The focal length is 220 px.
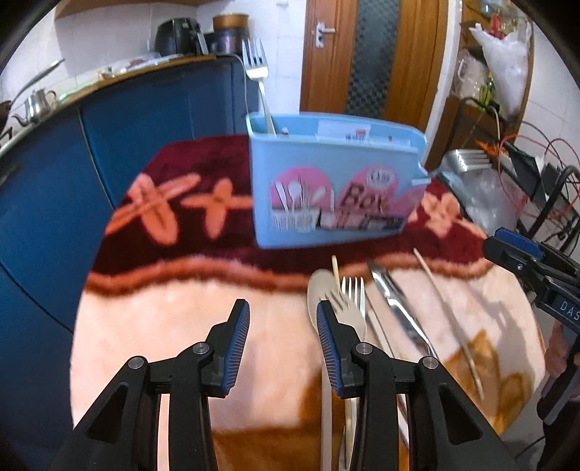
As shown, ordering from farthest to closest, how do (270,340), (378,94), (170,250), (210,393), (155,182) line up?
(378,94), (155,182), (170,250), (270,340), (210,393)

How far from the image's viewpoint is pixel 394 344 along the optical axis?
0.525 feet

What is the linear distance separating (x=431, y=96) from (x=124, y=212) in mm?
1606

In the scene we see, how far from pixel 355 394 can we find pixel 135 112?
782mm

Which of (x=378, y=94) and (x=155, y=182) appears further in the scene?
(x=378, y=94)

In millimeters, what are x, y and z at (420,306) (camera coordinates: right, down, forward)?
(132, 57, 184)

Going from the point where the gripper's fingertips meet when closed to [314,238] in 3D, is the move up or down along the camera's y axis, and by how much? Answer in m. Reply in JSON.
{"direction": "up", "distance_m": 0.044}

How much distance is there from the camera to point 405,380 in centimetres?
6.0

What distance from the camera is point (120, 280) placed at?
0.609ft

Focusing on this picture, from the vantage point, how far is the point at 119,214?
0.820ft

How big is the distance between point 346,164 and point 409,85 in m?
1.405

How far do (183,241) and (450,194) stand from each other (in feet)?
1.477

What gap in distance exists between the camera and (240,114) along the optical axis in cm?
113.2

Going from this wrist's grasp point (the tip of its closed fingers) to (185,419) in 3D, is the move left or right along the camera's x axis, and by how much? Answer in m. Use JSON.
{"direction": "left", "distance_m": 0.027}

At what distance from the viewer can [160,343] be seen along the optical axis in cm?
15.1

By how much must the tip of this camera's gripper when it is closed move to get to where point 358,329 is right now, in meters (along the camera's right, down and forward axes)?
(0.057, 0.029, 0.029)

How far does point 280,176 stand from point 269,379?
15.2cm

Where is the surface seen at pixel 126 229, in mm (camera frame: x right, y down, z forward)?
(-203, -23, 233)

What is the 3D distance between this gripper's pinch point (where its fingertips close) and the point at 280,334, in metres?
0.049

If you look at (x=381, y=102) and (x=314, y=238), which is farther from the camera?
(x=381, y=102)

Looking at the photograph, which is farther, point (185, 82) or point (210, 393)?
point (185, 82)

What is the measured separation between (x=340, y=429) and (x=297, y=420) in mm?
33

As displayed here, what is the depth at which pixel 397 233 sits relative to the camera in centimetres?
25.1

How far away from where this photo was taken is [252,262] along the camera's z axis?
21.3 cm

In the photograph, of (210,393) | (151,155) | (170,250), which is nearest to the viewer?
(210,393)

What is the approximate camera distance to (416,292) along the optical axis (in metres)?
0.194

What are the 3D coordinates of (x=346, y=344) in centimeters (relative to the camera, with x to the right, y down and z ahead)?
(2.4, 3.8, 8.0)
